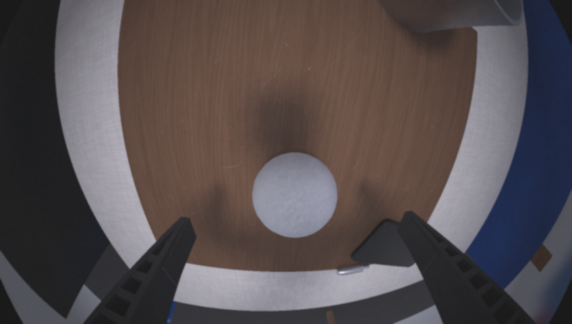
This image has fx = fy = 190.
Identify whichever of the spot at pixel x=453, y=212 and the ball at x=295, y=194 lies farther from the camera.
The spot at pixel x=453, y=212
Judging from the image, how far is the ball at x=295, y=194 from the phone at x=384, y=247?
171mm
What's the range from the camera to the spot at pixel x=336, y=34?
110mm
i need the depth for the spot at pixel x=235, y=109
129mm
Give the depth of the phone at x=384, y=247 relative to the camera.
195mm
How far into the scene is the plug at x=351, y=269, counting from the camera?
207mm
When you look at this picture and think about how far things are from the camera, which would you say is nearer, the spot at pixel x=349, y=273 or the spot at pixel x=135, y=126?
The spot at pixel x=135, y=126
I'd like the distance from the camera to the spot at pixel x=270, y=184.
105mm
